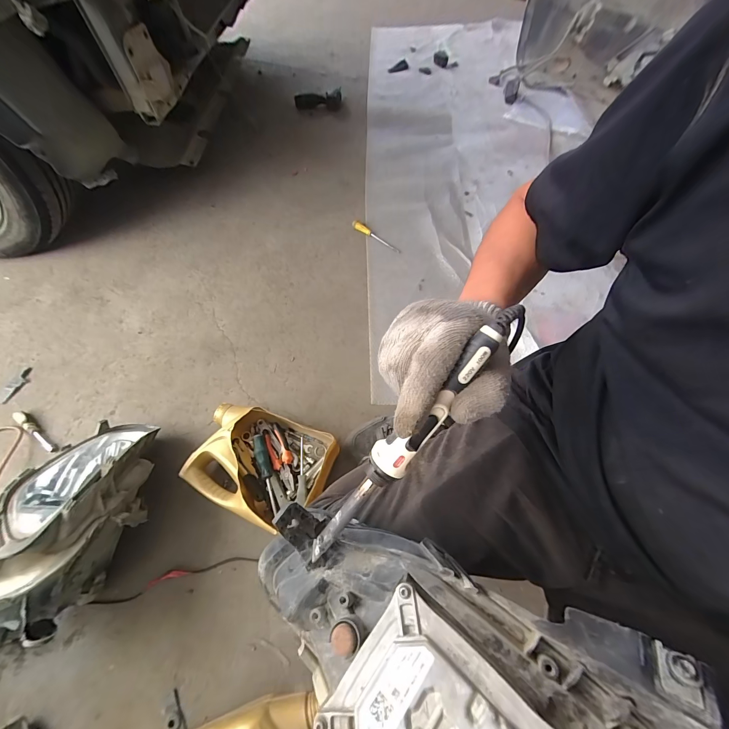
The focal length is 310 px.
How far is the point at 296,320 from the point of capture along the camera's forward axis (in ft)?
2.927

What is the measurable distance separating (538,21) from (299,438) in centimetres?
229.5

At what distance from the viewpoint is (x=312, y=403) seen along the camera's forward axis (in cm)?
76.9

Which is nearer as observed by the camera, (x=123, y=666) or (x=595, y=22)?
(x=123, y=666)

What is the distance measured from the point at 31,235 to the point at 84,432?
2.293 feet

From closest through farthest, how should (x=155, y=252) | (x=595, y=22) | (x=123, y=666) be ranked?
1. (x=123, y=666)
2. (x=155, y=252)
3. (x=595, y=22)

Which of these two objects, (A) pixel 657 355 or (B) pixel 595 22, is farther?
(B) pixel 595 22

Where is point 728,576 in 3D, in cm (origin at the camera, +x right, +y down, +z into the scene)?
(26.7, 15.6, 22.6)

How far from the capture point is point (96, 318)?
0.918 meters

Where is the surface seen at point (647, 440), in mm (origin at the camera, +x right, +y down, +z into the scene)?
(227, 60, 246)

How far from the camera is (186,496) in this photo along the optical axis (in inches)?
26.81

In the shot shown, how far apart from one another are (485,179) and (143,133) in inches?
48.35

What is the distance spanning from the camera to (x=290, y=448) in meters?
0.710

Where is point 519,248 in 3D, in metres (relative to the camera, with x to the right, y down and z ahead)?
(0.163, -0.121, 0.323)

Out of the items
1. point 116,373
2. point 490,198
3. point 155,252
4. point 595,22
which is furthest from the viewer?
point 595,22

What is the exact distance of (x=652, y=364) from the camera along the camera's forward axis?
0.240 meters

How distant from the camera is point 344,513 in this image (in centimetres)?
24.1

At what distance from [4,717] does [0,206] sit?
3.886 feet

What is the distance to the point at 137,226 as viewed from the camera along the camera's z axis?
112.2 centimetres

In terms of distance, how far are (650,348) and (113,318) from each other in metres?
1.185

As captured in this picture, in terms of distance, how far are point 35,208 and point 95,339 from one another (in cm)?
42.5

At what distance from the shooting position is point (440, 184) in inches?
46.81

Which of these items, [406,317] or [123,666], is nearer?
[406,317]
